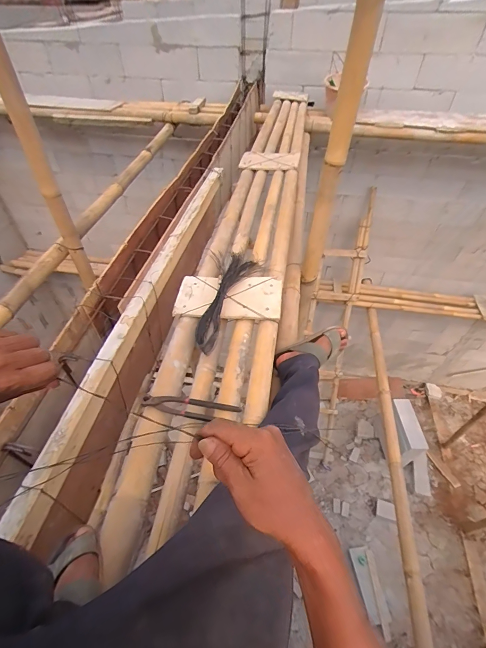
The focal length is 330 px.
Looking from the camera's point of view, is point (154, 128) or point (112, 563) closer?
point (112, 563)

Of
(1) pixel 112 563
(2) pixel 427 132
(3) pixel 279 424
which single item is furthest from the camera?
(2) pixel 427 132

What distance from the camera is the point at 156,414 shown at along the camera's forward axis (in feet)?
2.374

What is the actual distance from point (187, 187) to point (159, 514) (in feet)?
4.024

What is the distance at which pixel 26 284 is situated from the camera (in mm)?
1206

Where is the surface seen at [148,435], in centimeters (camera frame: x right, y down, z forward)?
(-19.5, 23.0, 67.1)

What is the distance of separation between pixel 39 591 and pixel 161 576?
0.142 m

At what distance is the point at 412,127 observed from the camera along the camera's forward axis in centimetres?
210.1

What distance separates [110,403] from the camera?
2.667 feet

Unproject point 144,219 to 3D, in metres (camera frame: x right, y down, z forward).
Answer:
(-0.348, -0.367, 1.150)

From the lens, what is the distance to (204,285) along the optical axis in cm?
100.7

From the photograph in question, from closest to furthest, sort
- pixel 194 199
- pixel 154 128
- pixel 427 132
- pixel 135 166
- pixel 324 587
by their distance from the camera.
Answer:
pixel 324 587, pixel 194 199, pixel 135 166, pixel 427 132, pixel 154 128

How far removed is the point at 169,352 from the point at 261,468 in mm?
621

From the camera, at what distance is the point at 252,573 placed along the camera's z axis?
1.421ft

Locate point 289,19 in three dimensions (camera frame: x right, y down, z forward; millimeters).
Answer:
(300, -1962, 2098)

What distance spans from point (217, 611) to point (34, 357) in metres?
0.363

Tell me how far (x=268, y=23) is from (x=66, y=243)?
6.831 ft

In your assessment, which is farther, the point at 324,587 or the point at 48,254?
the point at 48,254

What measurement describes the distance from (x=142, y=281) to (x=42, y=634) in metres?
0.742

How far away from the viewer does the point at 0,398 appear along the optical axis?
347 mm

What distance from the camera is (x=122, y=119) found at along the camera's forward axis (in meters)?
2.297

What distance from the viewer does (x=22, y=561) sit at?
1.276 feet

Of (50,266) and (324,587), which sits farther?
(50,266)
